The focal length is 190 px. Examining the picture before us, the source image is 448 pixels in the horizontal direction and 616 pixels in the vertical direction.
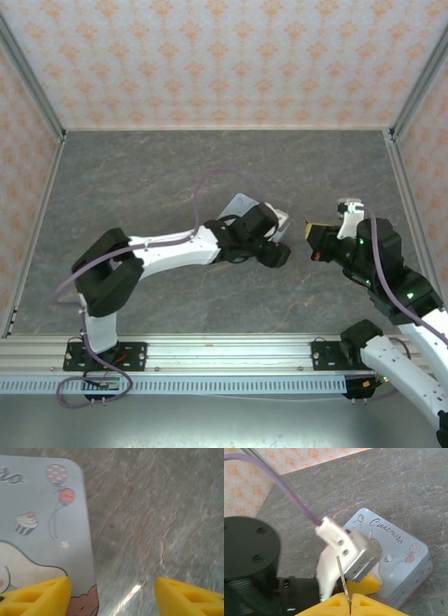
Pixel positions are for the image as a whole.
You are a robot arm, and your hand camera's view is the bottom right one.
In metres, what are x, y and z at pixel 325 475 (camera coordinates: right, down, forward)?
(-0.037, -0.210, 0.695)

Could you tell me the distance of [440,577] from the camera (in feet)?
1.01

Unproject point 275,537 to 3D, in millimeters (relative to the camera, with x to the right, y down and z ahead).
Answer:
(-47, 5, 151)

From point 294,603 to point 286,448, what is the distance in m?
0.76

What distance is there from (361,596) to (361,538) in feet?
0.33

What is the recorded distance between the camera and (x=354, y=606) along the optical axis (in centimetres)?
7.6

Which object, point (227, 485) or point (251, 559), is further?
point (227, 485)

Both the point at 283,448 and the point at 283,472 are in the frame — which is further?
the point at 283,472

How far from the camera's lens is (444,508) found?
36.8 cm

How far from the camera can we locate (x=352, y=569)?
186 mm

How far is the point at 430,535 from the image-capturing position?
355 mm

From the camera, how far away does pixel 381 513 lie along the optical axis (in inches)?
17.88

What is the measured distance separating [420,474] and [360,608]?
1.518 ft

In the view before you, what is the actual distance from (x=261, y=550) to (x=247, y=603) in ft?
0.14

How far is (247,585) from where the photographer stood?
0.13 m

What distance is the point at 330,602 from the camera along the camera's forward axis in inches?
3.18

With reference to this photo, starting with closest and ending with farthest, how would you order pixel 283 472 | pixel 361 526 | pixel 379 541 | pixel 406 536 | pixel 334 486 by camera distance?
pixel 406 536, pixel 379 541, pixel 361 526, pixel 334 486, pixel 283 472
